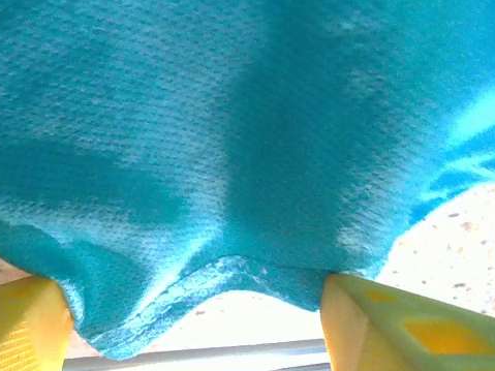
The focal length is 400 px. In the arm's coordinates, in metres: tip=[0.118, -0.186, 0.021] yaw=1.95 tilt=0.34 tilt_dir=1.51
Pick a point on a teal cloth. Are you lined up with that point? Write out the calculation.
Teal cloth: at (169, 107)
Spot straight below the gripper: (186, 269)
Offset right in the picture ~ -0.001 m
Offset up in the picture ~ 0.043 m
Picture right, in the arm's axes = (cos(yaw), sin(yaw)) = (cos(1.95), sin(1.95)) = (-0.370, 0.929)
Picture up, in the arm's axes = (-sin(yaw), cos(yaw)) = (-0.929, -0.370)
Move = offset right * picture right + offset up * picture up = -0.001 * (-0.370, 0.929) + 0.043 * (-0.929, -0.370) = (-0.040, -0.017) m
Goal = tip + move = (0.118, -0.186) + (-0.040, -0.017) = (0.078, -0.203) m
Length of the move = sqrt((-0.040)**2 + (-0.017)**2) = 0.043 m
Lined up (within 0.02 m)? 0.043 >= 0.02, so no
